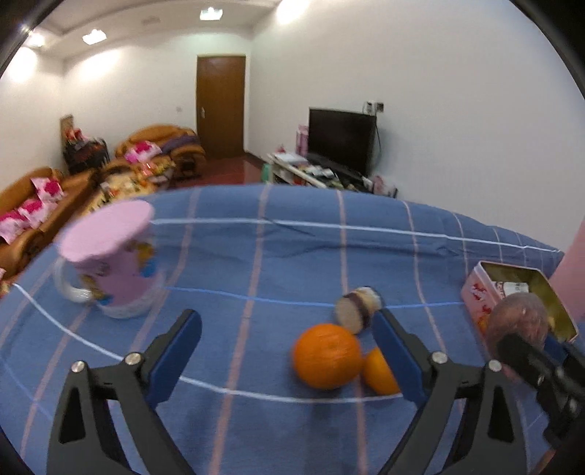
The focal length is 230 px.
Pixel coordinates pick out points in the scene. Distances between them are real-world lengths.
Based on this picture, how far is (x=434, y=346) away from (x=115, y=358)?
11.03 inches

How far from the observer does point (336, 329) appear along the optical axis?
0.142m

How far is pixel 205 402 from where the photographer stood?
0.118 m

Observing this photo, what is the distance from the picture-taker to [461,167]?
34.44 inches

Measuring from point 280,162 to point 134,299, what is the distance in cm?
199.6

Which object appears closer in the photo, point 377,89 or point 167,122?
point 377,89

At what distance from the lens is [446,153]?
93.4 centimetres

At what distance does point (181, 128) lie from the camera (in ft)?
9.869

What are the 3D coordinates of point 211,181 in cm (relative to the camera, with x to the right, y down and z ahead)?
(-102.0, -94.8, 288.6)

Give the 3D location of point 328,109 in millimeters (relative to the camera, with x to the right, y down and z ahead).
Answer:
(343, -1130, 1531)

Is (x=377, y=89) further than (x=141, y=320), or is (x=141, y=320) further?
(x=377, y=89)

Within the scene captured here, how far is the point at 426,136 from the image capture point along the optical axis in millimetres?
1024

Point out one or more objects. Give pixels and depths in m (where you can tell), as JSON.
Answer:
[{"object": "whole orange", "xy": [327, 356], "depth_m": 0.125}, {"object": "cut purple-skinned chunk", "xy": [357, 309], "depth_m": 0.162}, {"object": "pink tin", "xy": [479, 300]}, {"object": "pink mug", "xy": [113, 263], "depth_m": 0.137}]

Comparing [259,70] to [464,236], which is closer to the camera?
[464,236]

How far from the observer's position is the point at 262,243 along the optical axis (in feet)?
0.795

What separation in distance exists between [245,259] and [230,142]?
14.067 ft

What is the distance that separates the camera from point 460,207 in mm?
951

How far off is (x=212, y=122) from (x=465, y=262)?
429.8 cm
